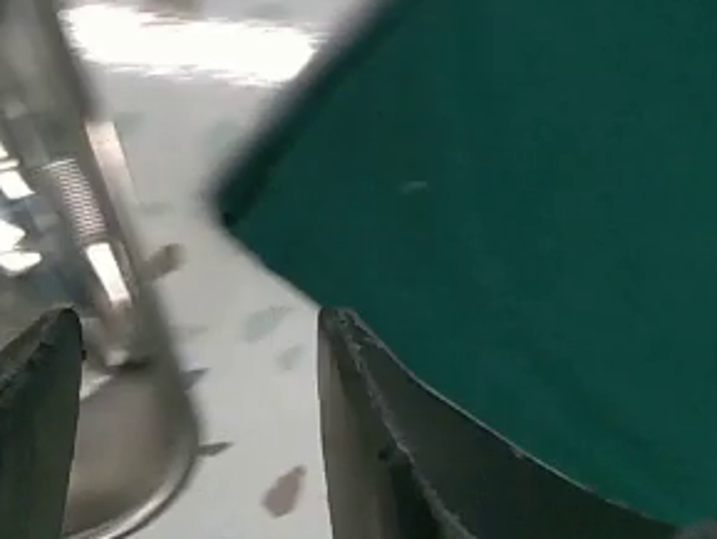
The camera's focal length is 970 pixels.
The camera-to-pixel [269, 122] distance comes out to twenty-four centimetres.
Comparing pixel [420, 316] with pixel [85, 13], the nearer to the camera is pixel [85, 13].
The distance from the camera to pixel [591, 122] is twenty-eight centimetres.
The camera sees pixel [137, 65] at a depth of twenty-two centimetres.
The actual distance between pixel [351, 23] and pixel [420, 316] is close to nine centimetres.
